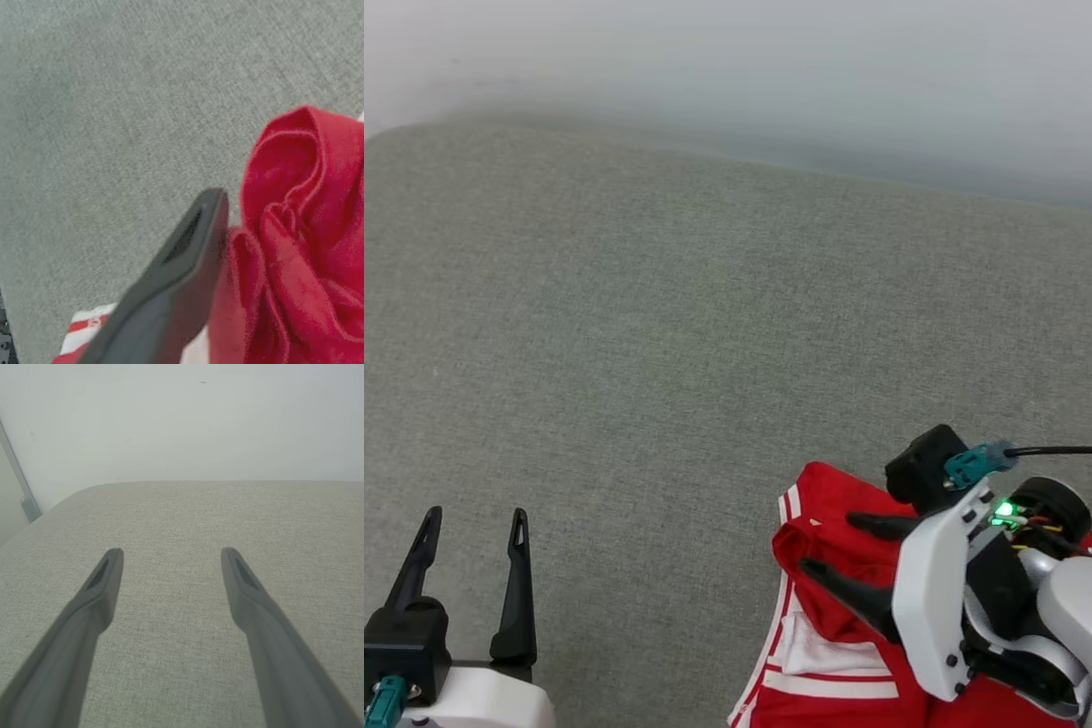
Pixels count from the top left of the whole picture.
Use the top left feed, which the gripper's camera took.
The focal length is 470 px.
Input: the camera and the surface at (348,306) less than 0.23 meters apart?
Output: Yes
Input: How far away does the surface at (44,88) sit from the point where this was shot?
Output: Approx. 0.250 meters
Input: Tell me how much more distant the surface at (55,41) is than the surface at (173,185).
Output: Approx. 0.067 meters
Input: Which of the surface at (281,344) and the surface at (263,118) is at the front, depth-wise?
Output: The surface at (281,344)
Input: At what distance from the camera does the surface at (249,100) appear?
Output: Approx. 0.180 meters
